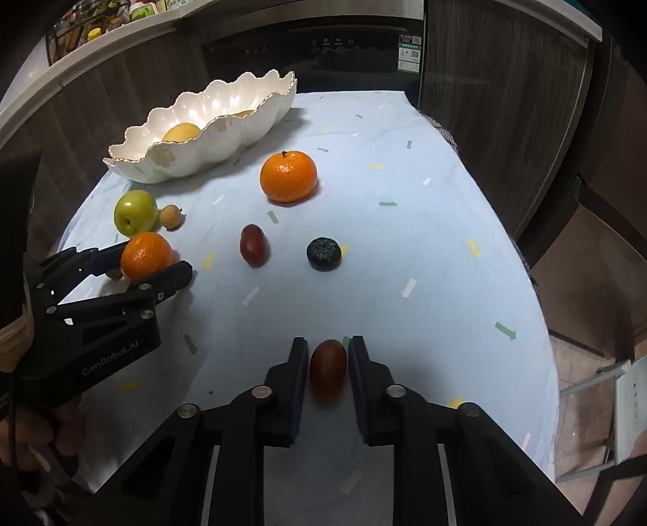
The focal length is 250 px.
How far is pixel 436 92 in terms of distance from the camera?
0.349 meters

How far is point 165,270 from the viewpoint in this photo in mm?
136

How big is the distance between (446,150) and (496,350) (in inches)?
8.17

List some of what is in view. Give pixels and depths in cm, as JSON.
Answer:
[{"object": "dark red fruit", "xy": [328, 366], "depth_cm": 10.7}]

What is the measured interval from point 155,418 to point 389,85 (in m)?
0.599

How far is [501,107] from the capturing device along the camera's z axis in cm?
29.9

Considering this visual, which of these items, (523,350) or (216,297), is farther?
(216,297)

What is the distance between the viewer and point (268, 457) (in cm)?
9.7

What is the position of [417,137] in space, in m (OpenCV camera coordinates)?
(0.102, -0.160, 0.237)

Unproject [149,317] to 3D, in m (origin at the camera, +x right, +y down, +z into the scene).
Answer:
(-0.084, 0.018, 0.095)

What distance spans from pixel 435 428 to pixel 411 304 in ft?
0.273

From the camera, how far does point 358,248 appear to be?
16.2 cm

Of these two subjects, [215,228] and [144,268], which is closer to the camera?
[144,268]

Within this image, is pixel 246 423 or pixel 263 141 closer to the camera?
pixel 246 423

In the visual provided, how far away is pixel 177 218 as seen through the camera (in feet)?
0.625

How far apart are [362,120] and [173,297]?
0.993ft

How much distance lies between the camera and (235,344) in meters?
0.133

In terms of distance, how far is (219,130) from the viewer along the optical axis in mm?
183
